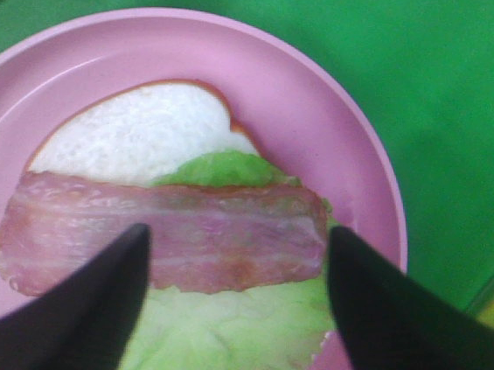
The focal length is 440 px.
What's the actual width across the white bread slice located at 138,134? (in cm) 3.7 cm wide.
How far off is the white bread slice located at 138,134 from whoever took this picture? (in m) 0.177 m from the camera.
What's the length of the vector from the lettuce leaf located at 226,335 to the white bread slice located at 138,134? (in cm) About 9.2 cm apart.
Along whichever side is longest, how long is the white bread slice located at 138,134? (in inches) 3.2 in end to end.
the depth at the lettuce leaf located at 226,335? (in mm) 185 mm from the camera.
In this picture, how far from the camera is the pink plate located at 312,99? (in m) It's roughly 0.190 m from the lens.
